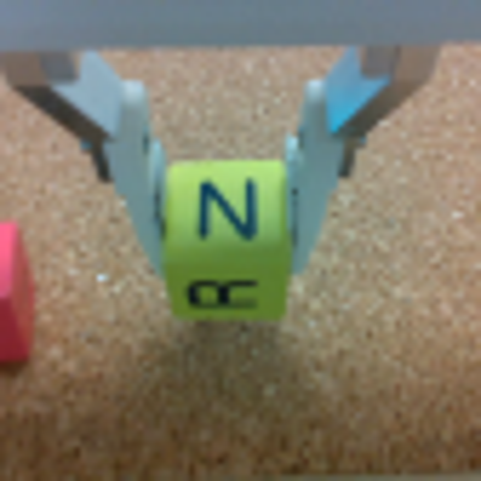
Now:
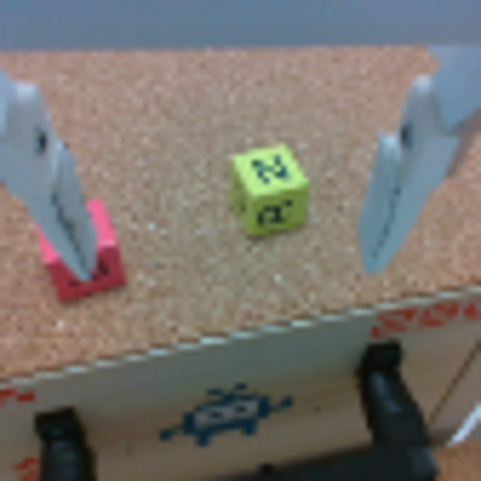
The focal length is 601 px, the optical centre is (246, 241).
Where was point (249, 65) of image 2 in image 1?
[297, 87]
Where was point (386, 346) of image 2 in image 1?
out of view
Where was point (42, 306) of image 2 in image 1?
out of view
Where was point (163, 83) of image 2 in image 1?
[180, 92]
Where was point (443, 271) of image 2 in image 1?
out of view
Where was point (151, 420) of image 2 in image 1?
out of view
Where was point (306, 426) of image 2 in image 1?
out of view
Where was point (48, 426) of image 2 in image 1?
out of view
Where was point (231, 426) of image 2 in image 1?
out of view
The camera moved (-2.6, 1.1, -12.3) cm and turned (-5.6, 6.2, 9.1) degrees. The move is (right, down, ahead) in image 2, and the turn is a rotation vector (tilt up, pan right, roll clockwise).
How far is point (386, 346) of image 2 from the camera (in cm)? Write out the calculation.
Match in image 1: out of view, so can't triangulate
Estimated depth: about 36.2 cm
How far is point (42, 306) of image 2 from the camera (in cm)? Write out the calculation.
Match in image 1: out of view, so can't triangulate
Estimated depth: about 31.9 cm
